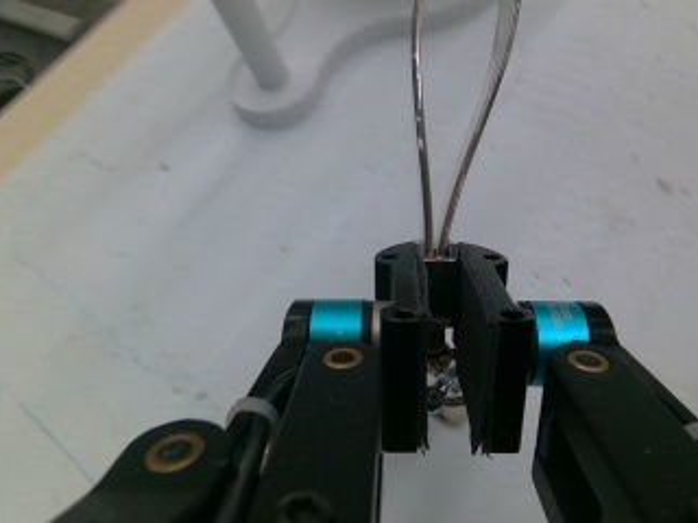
3D dist the point at column 214, row 157 to the point at column 306, row 205 (cm): 7.1
3D dist the point at column 90, row 345 to the point at column 245, row 57 (cm): 17.9
3D dist the point at column 592, row 219 to the point at column 653, row 120 (cm): 7.0
farthest of the point at column 653, row 120 and the point at column 214, row 157: point at column 214, row 157
camera range to the point at column 306, row 205 (cm): 26.9
